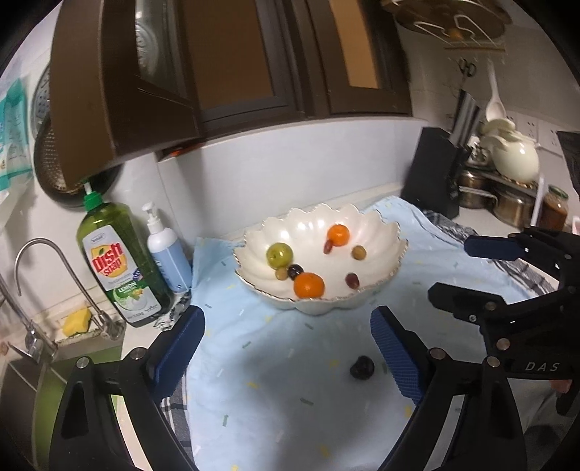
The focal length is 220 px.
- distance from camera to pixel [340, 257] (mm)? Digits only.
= 408
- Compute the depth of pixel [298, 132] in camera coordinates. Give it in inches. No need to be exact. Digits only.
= 16
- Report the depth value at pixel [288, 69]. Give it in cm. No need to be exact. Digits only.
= 46
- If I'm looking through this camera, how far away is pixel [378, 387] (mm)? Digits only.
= 194
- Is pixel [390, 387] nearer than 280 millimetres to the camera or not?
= yep
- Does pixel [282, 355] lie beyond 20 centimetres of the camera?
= yep
